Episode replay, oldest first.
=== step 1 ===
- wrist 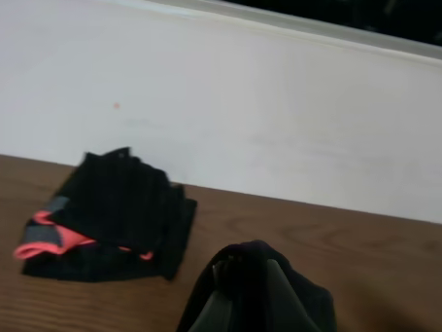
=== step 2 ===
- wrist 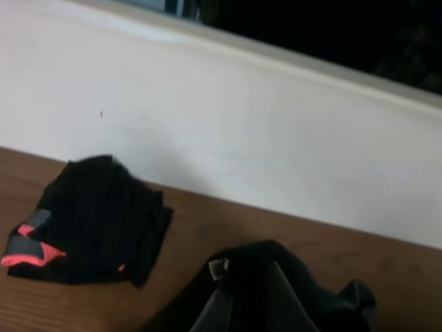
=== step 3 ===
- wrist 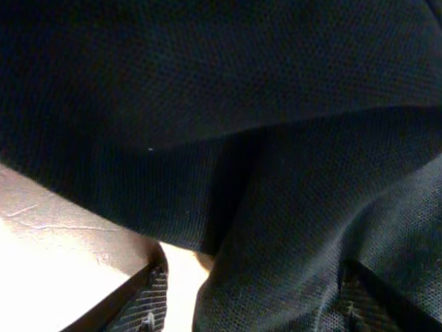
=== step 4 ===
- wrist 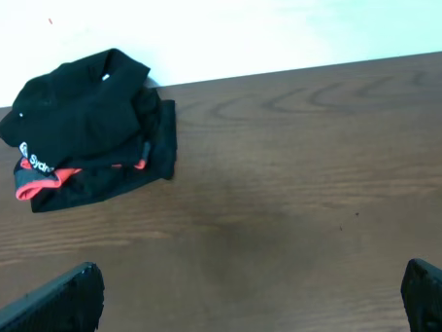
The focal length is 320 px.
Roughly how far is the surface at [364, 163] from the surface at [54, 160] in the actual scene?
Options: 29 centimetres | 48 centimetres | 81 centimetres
48 centimetres
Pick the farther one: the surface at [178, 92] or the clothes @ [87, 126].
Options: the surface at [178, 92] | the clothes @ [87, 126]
the surface at [178, 92]
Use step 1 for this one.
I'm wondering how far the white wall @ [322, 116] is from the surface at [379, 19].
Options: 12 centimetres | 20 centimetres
20 centimetres
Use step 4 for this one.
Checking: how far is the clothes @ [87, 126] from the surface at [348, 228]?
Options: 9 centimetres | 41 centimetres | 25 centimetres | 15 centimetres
41 centimetres
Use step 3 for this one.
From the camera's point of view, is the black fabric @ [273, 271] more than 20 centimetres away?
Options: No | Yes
No
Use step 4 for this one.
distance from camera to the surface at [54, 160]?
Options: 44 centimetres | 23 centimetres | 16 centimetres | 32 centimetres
44 centimetres
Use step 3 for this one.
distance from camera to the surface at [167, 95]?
5 centimetres
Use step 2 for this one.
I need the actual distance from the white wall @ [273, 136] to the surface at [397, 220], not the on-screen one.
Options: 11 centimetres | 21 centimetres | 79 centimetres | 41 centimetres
41 centimetres
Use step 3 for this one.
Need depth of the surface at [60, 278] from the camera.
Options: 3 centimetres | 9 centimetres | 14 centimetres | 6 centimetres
9 centimetres
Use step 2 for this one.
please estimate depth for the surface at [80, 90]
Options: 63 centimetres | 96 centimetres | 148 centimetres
63 centimetres
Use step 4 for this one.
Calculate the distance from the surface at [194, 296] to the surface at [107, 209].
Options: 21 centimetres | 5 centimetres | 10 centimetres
21 centimetres
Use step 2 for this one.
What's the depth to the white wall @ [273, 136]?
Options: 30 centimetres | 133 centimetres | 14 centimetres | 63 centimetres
63 centimetres
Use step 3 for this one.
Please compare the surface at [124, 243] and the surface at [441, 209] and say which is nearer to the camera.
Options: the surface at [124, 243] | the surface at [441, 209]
the surface at [124, 243]
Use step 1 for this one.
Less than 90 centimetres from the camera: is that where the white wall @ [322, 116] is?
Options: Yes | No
Yes
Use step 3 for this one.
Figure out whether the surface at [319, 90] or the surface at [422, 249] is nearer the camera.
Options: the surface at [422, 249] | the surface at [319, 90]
the surface at [319, 90]
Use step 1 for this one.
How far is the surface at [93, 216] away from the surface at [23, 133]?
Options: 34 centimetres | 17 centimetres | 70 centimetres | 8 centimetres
34 centimetres
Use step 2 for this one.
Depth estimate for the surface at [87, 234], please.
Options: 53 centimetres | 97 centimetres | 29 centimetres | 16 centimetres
53 centimetres
